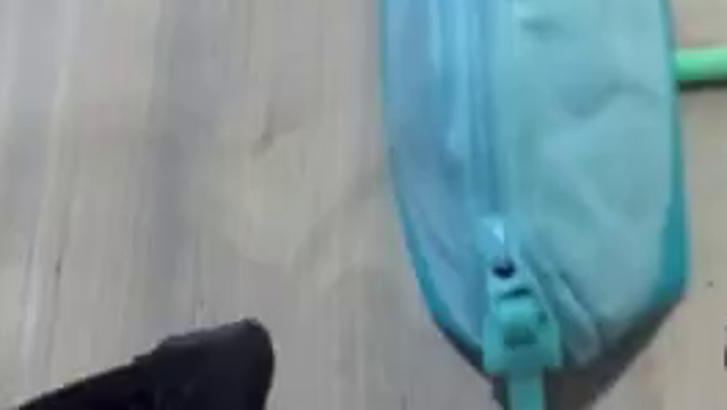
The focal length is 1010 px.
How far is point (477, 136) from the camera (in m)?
0.217
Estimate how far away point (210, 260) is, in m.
0.308
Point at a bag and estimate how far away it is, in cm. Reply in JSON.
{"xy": [527, 12], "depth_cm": 22.9}
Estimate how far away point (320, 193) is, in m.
0.312
